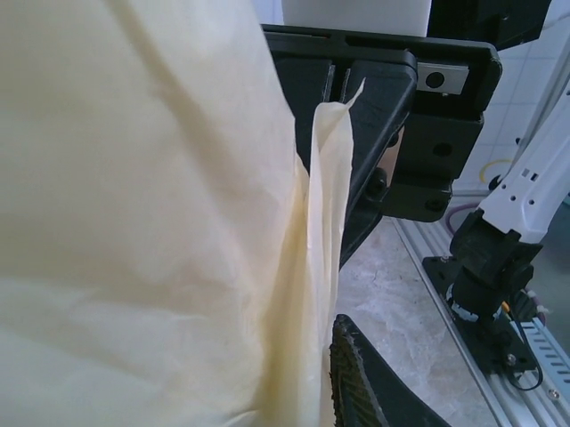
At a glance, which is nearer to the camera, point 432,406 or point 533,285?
point 432,406

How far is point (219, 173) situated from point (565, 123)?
419mm

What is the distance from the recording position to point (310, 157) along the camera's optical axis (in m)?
0.089

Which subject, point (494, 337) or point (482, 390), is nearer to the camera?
point (482, 390)

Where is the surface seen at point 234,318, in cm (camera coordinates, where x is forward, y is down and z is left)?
(7.3, 2.1, 1.0)

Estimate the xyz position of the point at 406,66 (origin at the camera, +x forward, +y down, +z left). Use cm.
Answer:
(10.8, -4.6, -3.8)

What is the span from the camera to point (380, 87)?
0.345 feet

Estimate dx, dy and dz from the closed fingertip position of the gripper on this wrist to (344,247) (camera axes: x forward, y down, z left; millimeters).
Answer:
(25, -22, -19)

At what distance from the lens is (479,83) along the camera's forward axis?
4.71 inches

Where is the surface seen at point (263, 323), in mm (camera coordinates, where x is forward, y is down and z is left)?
(78, 24, 5)

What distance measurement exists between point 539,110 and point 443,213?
700 millimetres

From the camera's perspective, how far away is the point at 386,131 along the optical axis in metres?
0.099

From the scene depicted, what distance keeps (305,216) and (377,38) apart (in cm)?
7.7

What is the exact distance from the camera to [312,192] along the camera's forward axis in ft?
0.268

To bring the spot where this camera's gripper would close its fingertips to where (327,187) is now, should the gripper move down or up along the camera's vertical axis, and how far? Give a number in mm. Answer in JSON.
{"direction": "up", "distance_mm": 40}

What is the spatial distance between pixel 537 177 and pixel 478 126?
1.019 ft

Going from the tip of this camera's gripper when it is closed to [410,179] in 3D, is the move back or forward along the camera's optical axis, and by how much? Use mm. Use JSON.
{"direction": "forward", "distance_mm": 48}

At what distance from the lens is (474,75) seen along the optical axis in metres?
0.119

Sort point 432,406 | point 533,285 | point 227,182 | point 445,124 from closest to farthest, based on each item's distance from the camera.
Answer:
point 227,182
point 445,124
point 432,406
point 533,285

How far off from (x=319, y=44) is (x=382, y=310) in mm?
436

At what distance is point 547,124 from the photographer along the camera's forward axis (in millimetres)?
368

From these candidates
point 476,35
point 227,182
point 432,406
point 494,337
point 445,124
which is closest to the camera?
point 227,182

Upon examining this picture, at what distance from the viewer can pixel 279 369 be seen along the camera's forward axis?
76 millimetres

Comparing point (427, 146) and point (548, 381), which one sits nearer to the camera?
point (427, 146)

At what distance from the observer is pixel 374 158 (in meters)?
0.097

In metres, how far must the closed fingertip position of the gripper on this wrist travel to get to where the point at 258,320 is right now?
0.022

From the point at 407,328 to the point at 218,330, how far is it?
45.2 centimetres
